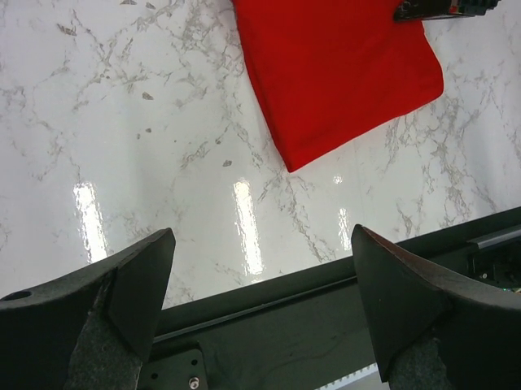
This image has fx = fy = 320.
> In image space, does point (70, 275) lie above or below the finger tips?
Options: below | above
below
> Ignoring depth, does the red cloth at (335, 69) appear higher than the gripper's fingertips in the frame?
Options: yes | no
yes
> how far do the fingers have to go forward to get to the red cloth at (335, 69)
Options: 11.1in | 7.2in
11.1in
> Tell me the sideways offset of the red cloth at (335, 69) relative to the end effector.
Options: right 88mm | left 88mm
right 88mm
